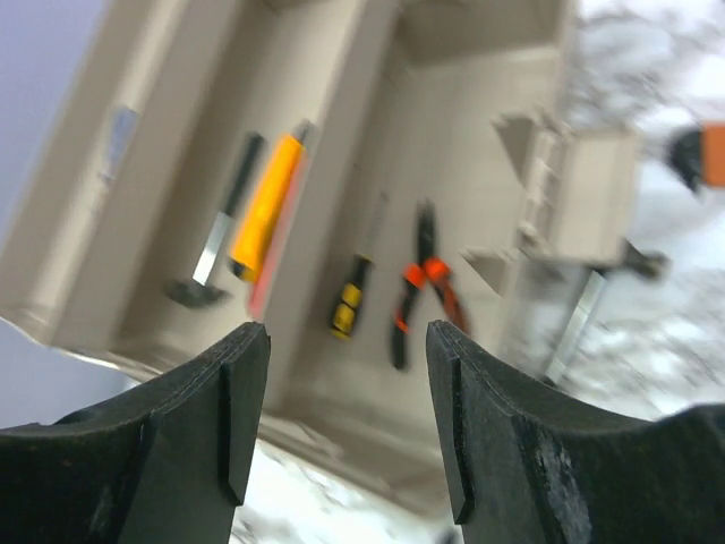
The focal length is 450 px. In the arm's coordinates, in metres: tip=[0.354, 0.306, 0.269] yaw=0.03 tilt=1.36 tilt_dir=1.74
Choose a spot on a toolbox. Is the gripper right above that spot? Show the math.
Toolbox: pixel (428, 99)
Where the gripper would land: (533, 417)
Error right in the image ≈ -0.047 m
Error up in the image ≈ 0.333 m
Image right, in the arm's axes = (cos(yaw), sin(yaw)) = (cos(0.03), sin(0.03)) = (1.000, 0.030)
Image up, in the arm's axes = (-sin(yaw), cos(yaw)) = (-0.030, 1.000)
Move = error right × image right + error up × image up = -0.047 × (1.000, 0.030) + 0.333 × (-0.030, 1.000) = (-0.057, 0.332) m
Goal = tip + move = (0.354, 0.306) + (-0.057, 0.332) = (0.297, 0.638) m
Length of the move = √((-0.057)² + 0.332²) = 0.337 m
Lined up (within 0.02 m)? 0.337 ≥ 0.02, so no
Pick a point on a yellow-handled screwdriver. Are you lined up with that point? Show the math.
Yellow-handled screwdriver: pixel (348, 303)
Where the gripper would land: (533, 417)
Error right in the image ≈ -0.145 m
Error up in the image ≈ 0.114 m
Image right, in the arm's axes = (cos(yaw), sin(yaw)) = (cos(0.03), sin(0.03)) = (1.000, 0.030)
Image up, in the arm's axes = (-sin(yaw), cos(yaw)) = (-0.030, 1.000)
Move = error right × image right + error up × image up = -0.145 × (1.000, 0.030) + 0.114 × (-0.030, 1.000) = (-0.148, 0.110) m
Goal = tip + move = (0.354, 0.306) + (-0.148, 0.110) = (0.206, 0.416) m
Length of the move = √((-0.148)² + 0.110²) = 0.184 m
Lined up (within 0.02 m)? 0.184 ≥ 0.02, so no
